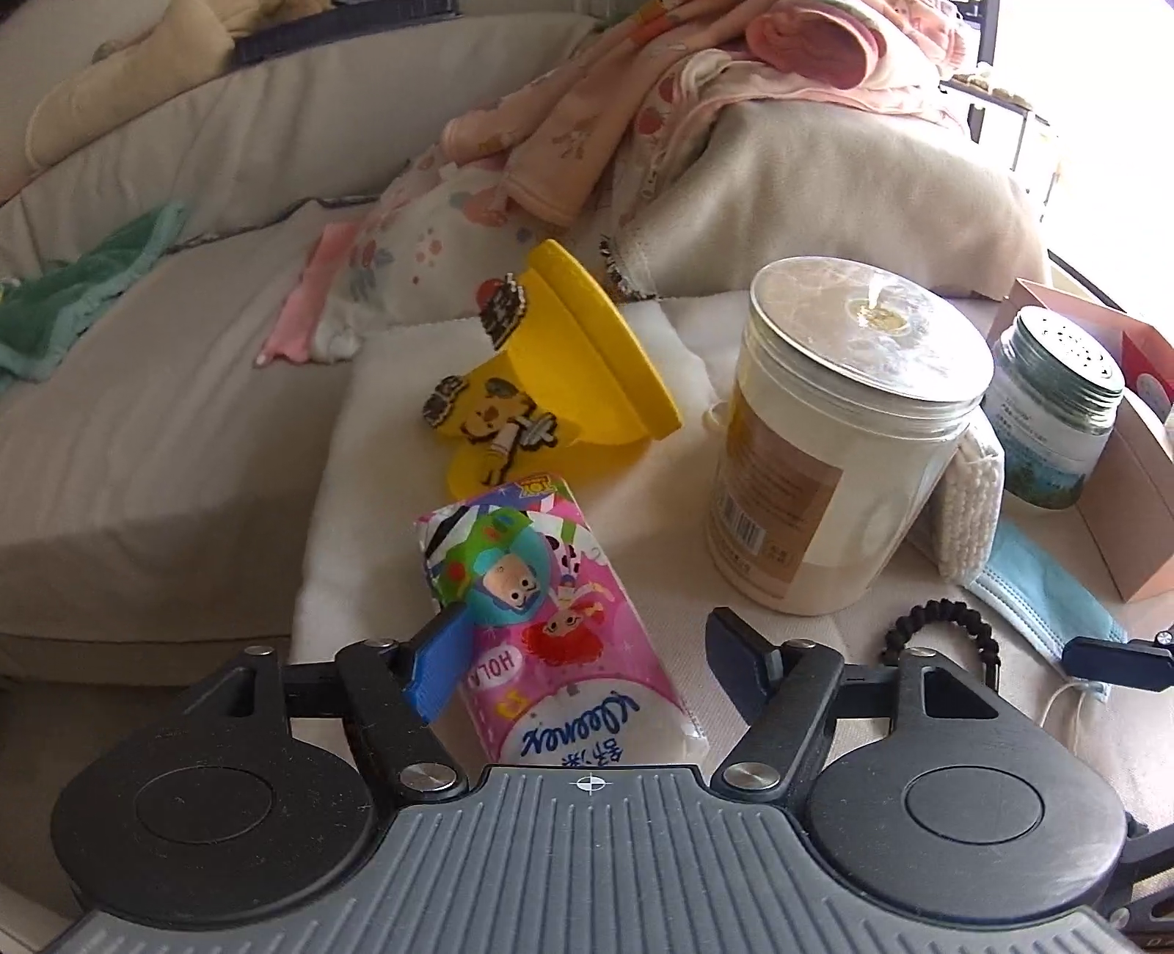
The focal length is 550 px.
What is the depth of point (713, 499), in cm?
19.1
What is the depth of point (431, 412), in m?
0.242
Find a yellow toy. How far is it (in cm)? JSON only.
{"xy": [572, 398], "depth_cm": 19.8}
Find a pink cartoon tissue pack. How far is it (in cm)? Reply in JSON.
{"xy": [569, 680], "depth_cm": 12.9}
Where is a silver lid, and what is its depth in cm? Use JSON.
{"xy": [858, 319], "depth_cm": 13.0}
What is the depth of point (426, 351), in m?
0.293
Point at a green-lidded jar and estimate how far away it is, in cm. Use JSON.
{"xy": [1054, 395], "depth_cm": 16.8}
